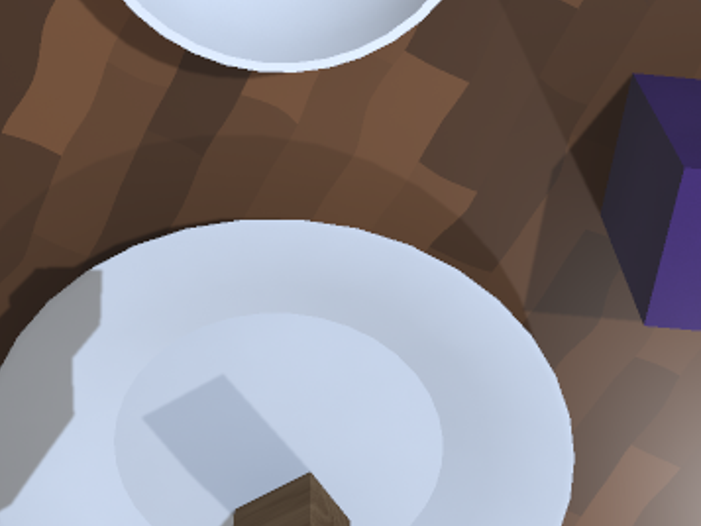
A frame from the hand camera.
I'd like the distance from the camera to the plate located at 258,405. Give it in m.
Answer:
About 0.500 m.
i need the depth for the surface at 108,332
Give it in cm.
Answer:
About 47.4 cm.
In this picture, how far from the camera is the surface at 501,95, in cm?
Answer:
About 44.3 cm.
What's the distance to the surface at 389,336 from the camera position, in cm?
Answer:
About 48.3 cm.
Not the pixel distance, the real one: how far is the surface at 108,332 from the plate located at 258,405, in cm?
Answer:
About 6.4 cm.
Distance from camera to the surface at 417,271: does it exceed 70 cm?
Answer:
Nope.
